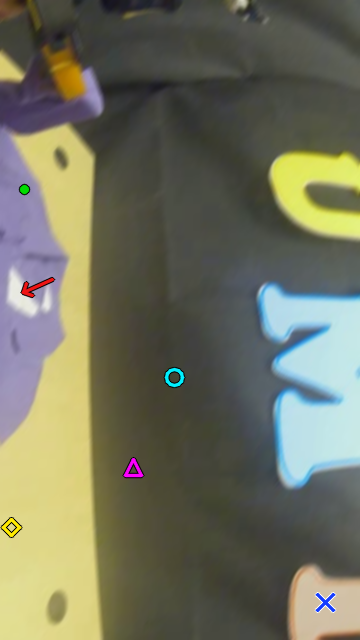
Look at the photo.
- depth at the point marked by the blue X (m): 0.39
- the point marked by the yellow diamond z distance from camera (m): 0.33
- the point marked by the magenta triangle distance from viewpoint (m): 0.56
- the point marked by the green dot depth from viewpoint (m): 0.53
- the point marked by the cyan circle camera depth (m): 0.60
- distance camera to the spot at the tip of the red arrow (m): 0.48
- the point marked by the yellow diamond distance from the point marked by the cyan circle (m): 0.37
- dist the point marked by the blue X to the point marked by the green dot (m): 0.83
